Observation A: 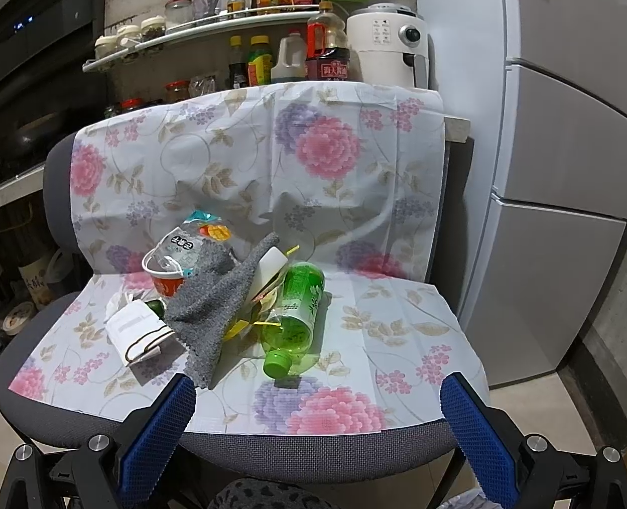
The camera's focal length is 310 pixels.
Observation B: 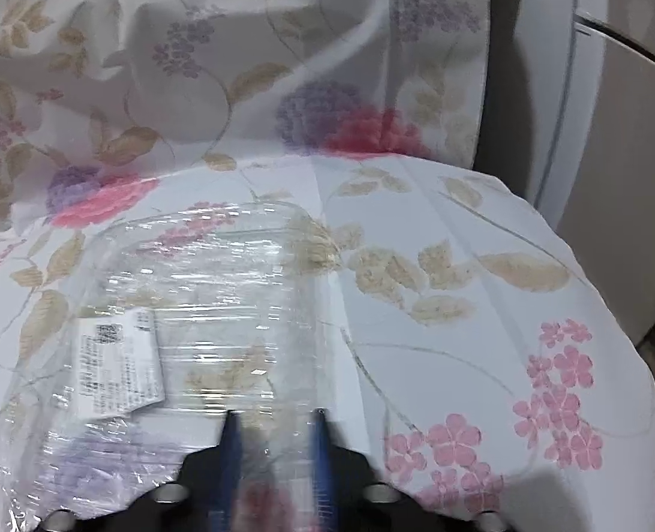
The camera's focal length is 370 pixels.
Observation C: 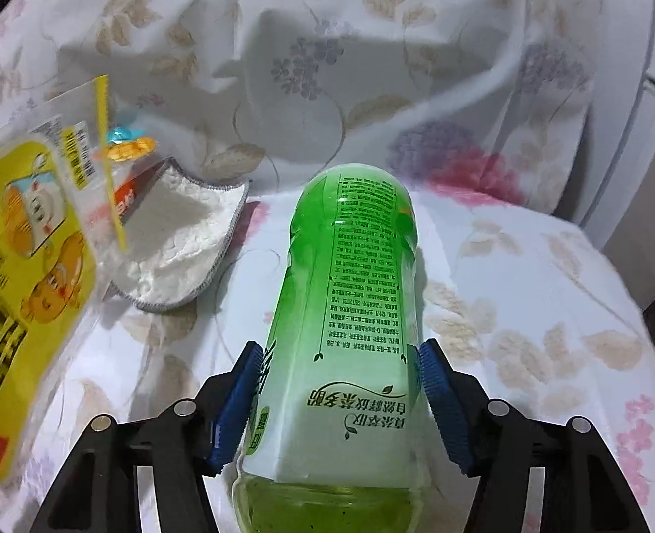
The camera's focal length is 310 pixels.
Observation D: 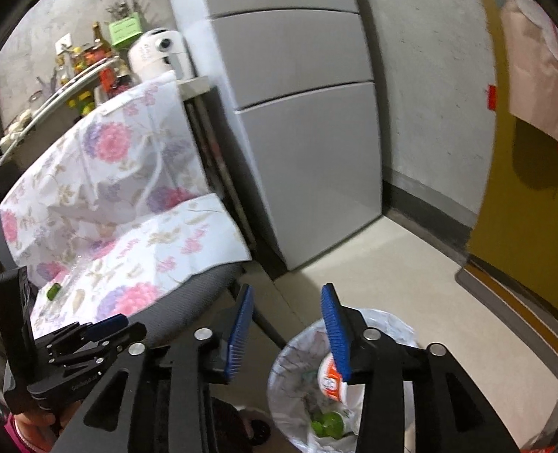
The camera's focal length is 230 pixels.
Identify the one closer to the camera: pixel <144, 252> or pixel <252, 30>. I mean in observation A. Pixel <144, 252>.
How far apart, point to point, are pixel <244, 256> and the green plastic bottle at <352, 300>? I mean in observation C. They're about 0.12 metres apart.
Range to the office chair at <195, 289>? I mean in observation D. It's 0.27 metres away.
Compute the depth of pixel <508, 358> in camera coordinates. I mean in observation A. Close to 0.72 metres.
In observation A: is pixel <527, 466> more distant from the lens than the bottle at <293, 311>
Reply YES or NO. NO
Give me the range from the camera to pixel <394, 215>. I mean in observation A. 0.54 metres.
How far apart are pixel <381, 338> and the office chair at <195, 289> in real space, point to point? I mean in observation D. 0.25 metres
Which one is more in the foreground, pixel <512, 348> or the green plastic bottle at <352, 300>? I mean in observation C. It's the green plastic bottle at <352, 300>.
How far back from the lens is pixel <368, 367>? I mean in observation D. I'd estimate 0.06 metres.
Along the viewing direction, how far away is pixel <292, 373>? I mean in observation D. It's 0.37 metres away.
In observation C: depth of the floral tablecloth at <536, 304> Roughly 0.16 metres.
